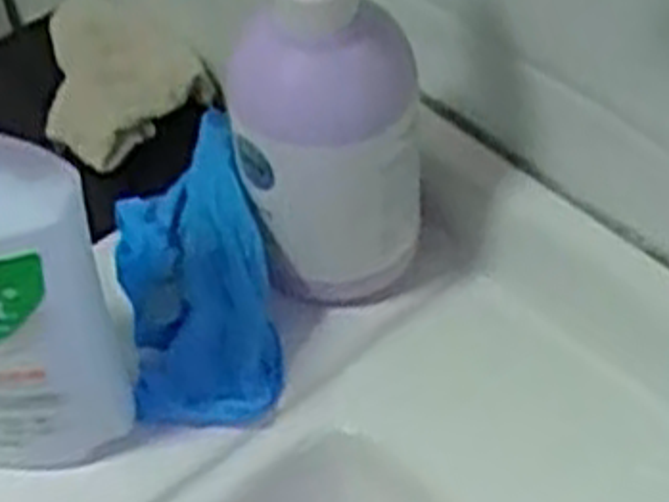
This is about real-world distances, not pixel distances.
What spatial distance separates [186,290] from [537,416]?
6.43 inches

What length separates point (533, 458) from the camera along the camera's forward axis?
0.615 metres

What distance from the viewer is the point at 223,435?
1.946ft

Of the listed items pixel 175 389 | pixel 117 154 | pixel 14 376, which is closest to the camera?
pixel 14 376

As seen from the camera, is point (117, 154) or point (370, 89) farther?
point (117, 154)

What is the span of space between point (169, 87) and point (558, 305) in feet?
1.019

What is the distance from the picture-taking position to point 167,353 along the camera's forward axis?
0.593 meters

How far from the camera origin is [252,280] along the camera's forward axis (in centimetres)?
60.3

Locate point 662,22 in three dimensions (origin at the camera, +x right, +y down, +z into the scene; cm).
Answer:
(12.2, -8.5, 52.8)

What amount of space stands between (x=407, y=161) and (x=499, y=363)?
0.332 ft

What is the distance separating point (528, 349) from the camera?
0.623 metres

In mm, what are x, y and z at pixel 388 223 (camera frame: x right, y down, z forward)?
(23, -12, 612)

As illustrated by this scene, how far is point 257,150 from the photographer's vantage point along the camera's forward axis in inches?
22.95

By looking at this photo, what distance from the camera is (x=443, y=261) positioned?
639 millimetres

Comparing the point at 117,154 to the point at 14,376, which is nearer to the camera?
the point at 14,376

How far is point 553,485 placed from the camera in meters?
0.609

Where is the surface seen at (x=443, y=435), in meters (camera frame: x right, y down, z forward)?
(0.048, 0.081, 0.620)

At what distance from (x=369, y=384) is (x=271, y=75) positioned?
0.145m

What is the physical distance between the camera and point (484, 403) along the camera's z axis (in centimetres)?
62.3

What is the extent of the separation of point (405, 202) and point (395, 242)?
0.071ft

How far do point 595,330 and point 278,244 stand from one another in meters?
0.143

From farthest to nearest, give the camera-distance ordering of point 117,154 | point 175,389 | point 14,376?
point 117,154 > point 175,389 > point 14,376
